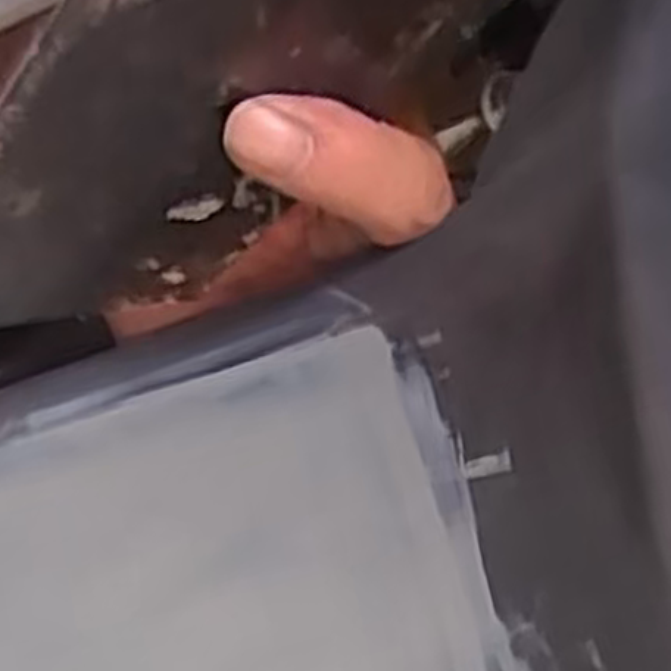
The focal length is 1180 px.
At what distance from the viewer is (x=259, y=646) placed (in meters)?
0.224

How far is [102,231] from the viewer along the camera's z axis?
23.3 centimetres

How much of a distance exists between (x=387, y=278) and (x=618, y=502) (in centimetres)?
7.6

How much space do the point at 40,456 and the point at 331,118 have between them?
0.373 feet

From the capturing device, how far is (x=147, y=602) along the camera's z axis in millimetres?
242

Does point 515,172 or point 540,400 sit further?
point 515,172

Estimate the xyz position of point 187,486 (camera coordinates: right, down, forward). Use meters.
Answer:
(-0.031, 0.032, 0.248)

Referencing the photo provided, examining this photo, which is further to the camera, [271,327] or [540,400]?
[271,327]

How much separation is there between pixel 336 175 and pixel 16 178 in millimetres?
55

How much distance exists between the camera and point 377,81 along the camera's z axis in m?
0.217

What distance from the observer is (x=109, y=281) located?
0.253 meters

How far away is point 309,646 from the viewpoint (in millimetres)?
218

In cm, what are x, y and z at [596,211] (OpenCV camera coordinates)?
(4.6, -2.1, 20.8)

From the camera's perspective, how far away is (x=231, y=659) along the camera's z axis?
0.741ft

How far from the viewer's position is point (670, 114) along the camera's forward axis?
215 mm

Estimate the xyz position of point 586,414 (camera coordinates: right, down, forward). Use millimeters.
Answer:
(42, 13, 197)

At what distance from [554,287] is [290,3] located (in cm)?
6.5

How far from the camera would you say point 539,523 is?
19.8cm

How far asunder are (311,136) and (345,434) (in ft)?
0.190
